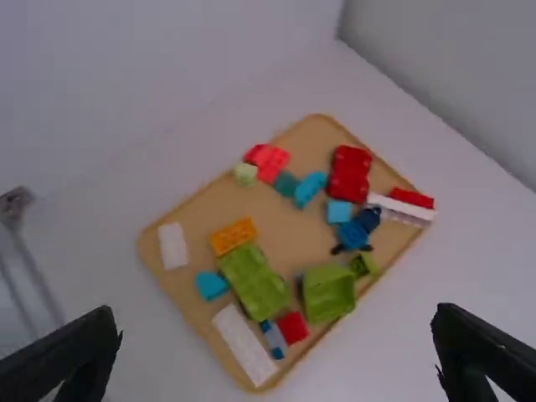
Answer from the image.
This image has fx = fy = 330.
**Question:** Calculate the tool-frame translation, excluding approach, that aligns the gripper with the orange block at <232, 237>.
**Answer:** left 5.8 centimetres, down 16.3 centimetres

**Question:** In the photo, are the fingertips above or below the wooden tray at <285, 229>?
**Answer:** below

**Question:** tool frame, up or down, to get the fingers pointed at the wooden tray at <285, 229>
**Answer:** down

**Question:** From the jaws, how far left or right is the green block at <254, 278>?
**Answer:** left 2.8 centimetres

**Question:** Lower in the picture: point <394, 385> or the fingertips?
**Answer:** point <394, 385>

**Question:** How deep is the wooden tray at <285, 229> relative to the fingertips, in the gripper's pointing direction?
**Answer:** approx. 34.3 centimetres

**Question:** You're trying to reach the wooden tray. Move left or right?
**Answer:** right

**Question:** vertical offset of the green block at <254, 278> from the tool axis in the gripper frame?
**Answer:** down 19.8 centimetres

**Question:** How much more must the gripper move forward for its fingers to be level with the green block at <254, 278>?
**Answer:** approx. 26.5 centimetres

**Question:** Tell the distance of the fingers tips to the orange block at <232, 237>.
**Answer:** approx. 35.4 centimetres

